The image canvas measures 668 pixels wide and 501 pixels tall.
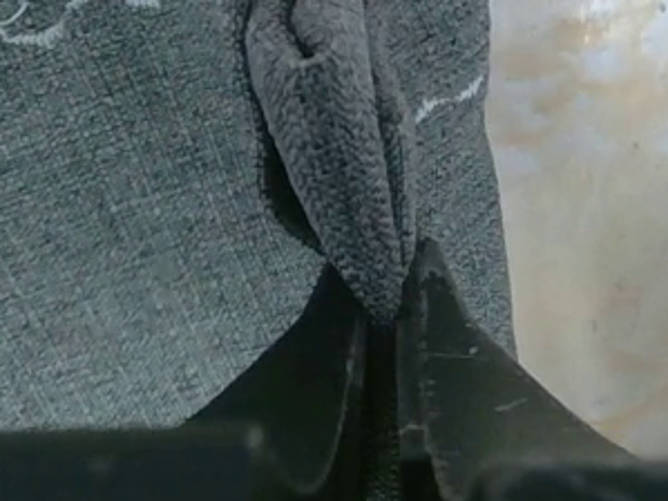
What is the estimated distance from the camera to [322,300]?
117 millimetres

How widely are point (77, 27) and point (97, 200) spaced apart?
0.030m

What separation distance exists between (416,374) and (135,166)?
81mm

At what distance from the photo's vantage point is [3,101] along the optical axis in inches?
5.95

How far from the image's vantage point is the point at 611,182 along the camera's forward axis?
0.178 metres

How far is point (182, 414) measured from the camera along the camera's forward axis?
0.610ft

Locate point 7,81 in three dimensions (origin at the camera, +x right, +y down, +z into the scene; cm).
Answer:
(-5.0, -2.6, 14.9)

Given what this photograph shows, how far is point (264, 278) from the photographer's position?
17.3 centimetres

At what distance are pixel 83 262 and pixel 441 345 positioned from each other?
8.5cm

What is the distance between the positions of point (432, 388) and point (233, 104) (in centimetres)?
7.8

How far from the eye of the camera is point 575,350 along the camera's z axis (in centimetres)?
19.8

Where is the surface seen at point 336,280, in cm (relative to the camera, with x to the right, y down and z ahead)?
(0.0, 0.4, 12.5)

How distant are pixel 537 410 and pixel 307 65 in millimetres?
64

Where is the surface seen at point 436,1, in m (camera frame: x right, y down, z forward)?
(0.016, -0.039, 0.148)

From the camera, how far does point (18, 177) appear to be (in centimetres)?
15.8

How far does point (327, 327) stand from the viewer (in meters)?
0.107

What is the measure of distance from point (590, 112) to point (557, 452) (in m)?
0.145

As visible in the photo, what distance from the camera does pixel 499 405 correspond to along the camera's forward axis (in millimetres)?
86
